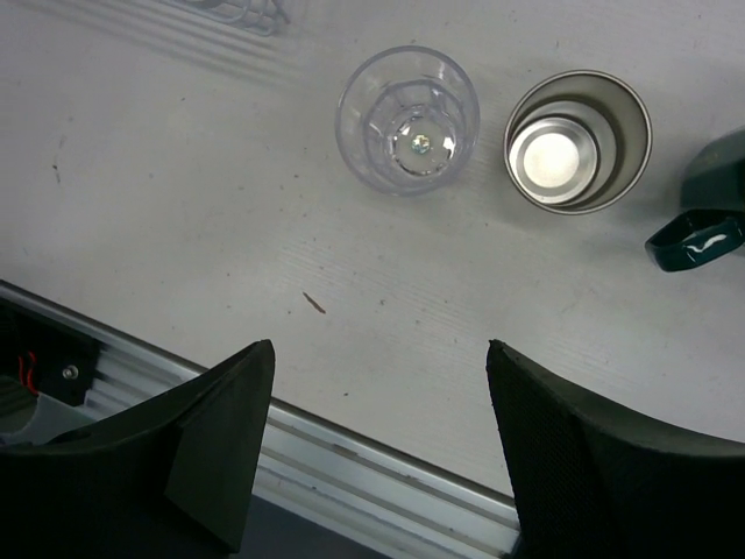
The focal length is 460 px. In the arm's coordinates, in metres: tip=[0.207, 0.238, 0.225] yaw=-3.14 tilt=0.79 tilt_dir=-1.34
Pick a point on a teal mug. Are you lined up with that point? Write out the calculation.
Teal mug: at (707, 232)
Where the gripper would land if it went straight down: (441, 280)
Error right in the picture ≈ 0.143 m
Error up in the picture ≈ 0.037 m
Picture right, in the arm's axes = (cos(yaw), sin(yaw)) = (cos(-3.14), sin(-3.14)) = (-1.000, -0.002)
Picture up, in the arm's axes = (-sin(yaw), cos(yaw)) = (0.002, -1.000)
Move = error right × picture right + error up × picture up = 0.143 × (-1.000, -0.002) + 0.037 × (0.002, -1.000) = (-0.143, -0.037) m
Goal = tip + move = (0.207, 0.238) + (-0.143, -0.037) = (0.064, 0.201) m
Distance to move = √((-0.143)² + (-0.037)²) = 0.148 m
Lined up (within 0.02 m)? 0.148 ≥ 0.02, so no
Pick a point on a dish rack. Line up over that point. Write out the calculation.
Dish rack: at (262, 18)
Where the gripper would land if it went straight down: (441, 280)
Error right in the picture ≈ -0.140 m
Error up in the picture ≈ 0.202 m
Picture right, in the arm's axes = (cos(yaw), sin(yaw)) = (cos(-3.14), sin(-3.14)) = (-1.000, -0.002)
Picture up, in the arm's axes = (-sin(yaw), cos(yaw)) = (0.002, -1.000)
Move = error right × picture right + error up × picture up = -0.140 × (-1.000, -0.002) + 0.202 × (0.002, -1.000) = (0.140, -0.202) m
Goal = tip + move = (0.207, 0.238) + (0.140, -0.202) = (0.347, 0.036) m
Distance to move = √(0.140² + (-0.202)²) = 0.246 m
Lined up before the move (within 0.02 m)? 0.246 ≥ 0.02, so no
